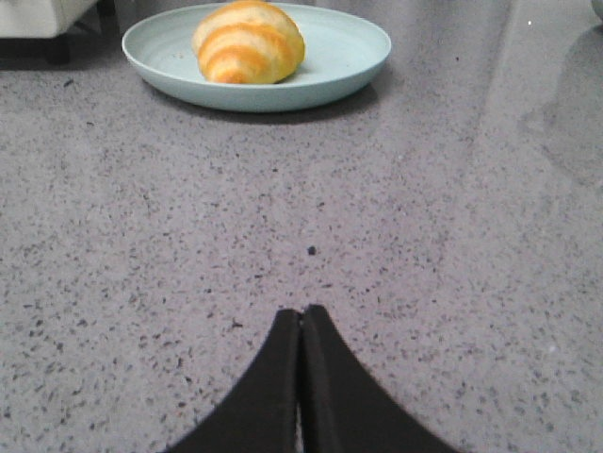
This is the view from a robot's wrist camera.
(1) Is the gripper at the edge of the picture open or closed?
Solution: It appears closed.
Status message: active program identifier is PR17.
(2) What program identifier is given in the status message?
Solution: The active program identifier is PR17.
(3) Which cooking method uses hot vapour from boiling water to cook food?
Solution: Steaming
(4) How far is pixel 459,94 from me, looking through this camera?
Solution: about 34.3 centimetres
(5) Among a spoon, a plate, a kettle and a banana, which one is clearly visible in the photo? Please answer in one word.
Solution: Plate
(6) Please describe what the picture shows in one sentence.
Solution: A golden, striped bread roll rests on a pale blue plate on a speckled countertop, with a dark gripper visible at the bottom edge.
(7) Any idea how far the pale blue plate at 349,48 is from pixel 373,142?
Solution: about 14.9 centimetres
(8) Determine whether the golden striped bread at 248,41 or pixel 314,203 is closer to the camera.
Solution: pixel 314,203
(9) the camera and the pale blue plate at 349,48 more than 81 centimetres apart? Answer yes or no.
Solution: no
